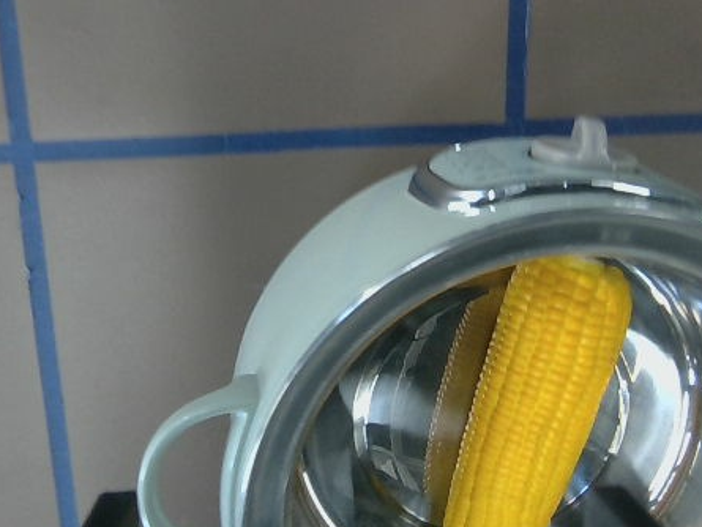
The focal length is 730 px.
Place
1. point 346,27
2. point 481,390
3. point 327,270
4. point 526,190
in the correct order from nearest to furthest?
1. point 526,190
2. point 327,270
3. point 481,390
4. point 346,27

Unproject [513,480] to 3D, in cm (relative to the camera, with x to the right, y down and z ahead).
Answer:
(6.7, 8.9, 30.9)

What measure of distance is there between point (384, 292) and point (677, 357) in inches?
6.98

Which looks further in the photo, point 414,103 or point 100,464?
point 100,464

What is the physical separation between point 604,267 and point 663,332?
0.222ft

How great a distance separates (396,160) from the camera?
360 mm

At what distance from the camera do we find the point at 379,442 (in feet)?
1.15

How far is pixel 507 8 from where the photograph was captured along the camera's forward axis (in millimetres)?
347

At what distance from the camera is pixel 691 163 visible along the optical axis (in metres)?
0.38

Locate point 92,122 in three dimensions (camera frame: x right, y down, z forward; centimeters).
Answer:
(-12.3, -6.7, 33.8)

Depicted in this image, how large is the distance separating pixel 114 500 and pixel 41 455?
0.28m

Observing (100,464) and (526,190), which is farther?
(100,464)

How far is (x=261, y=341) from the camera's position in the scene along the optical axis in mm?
292

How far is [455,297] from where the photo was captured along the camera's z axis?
1.105 ft

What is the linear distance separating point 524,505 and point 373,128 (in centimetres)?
18.2

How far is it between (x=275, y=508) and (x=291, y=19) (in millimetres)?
214

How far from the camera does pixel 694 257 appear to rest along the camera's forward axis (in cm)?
25.4

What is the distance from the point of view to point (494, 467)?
1.022 ft

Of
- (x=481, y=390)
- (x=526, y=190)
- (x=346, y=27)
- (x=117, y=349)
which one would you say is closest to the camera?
(x=526, y=190)

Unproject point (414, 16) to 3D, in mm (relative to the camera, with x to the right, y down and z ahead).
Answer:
(30, -116, 342)

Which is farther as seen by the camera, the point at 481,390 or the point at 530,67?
the point at 530,67

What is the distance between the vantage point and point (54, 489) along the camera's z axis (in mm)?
387

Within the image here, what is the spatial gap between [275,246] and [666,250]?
18.2cm
